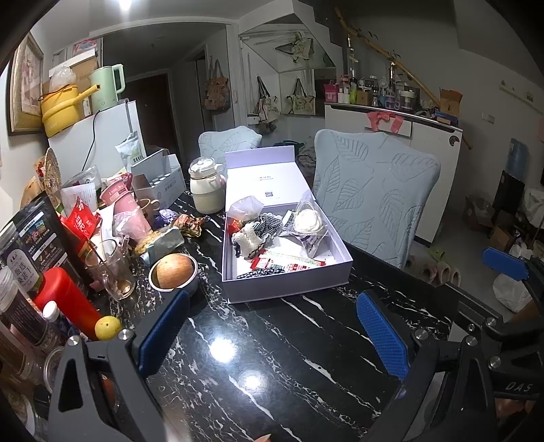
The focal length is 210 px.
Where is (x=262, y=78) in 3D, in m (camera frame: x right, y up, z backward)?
(-0.096, 1.630, -1.814)

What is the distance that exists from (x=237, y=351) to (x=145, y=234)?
380 millimetres

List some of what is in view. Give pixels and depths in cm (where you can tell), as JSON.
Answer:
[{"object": "clear bag", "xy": [308, 221]}, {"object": "checked cloth", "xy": [272, 223], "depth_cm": 48.0}, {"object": "dark worktop", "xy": [306, 357], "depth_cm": 25.9}, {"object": "white plush toy", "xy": [250, 238], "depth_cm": 42.3}, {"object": "open pale box", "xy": [289, 292], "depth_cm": 35.2}]

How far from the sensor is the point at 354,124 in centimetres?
144.9

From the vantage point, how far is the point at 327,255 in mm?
427

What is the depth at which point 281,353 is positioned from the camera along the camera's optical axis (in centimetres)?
26.8

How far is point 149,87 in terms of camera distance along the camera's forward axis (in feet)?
8.45

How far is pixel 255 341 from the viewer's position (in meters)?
0.29

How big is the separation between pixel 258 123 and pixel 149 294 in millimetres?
2051

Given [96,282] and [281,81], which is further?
[281,81]

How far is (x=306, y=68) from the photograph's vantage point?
2.05 metres

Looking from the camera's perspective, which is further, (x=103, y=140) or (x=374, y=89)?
(x=374, y=89)

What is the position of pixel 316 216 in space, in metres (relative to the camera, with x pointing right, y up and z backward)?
(0.091, 0.027, -0.418)

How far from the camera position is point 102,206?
0.46 metres

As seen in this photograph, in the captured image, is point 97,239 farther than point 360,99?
No

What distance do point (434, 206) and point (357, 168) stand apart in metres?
1.15

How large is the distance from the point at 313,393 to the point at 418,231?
1704 mm

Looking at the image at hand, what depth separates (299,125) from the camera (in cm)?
222.0
